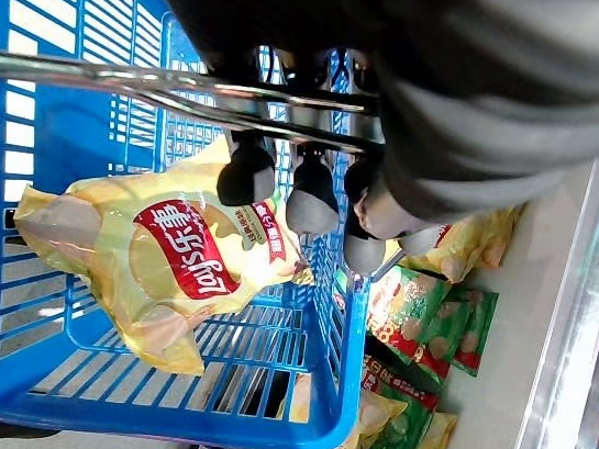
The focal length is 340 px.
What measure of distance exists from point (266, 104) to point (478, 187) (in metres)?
0.068

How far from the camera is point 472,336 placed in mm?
680

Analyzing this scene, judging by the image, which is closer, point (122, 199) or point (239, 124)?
point (239, 124)

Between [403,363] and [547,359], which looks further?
[403,363]

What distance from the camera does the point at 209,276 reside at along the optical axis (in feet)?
0.697

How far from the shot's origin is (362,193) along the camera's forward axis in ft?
0.363

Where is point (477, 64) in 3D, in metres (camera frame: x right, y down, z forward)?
(0.024, -0.021, 0.046)

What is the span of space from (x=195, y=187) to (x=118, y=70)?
0.406 ft

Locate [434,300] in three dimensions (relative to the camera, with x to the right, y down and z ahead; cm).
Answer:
(25.7, 14.5, 62.9)

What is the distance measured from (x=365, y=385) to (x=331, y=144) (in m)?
0.640

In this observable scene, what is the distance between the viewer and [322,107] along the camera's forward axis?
0.103 meters

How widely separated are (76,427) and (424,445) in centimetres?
60.9

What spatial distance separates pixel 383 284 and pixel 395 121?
59.8cm

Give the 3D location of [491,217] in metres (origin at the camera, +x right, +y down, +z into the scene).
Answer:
(0.376, -0.012, 0.653)

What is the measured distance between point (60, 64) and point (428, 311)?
0.645m

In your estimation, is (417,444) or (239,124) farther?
(417,444)

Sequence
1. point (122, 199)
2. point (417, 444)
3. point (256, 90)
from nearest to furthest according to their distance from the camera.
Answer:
point (256, 90) < point (122, 199) < point (417, 444)

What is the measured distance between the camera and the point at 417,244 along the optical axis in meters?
0.120

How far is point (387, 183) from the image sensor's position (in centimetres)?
8.1

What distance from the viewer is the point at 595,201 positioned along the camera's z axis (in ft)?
1.104

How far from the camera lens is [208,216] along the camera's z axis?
21.5 cm

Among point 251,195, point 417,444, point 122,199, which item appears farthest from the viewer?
point 417,444

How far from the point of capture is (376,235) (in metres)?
0.110
